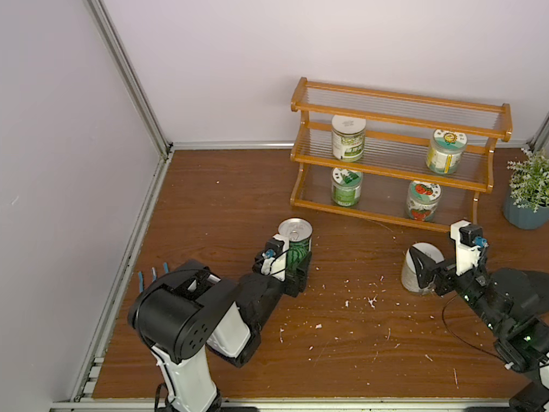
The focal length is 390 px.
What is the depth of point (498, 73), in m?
1.067
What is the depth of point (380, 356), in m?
0.835
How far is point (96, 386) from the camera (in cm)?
80.9
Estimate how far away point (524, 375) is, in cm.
60.7
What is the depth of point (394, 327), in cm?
87.6
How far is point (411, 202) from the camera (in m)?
1.001
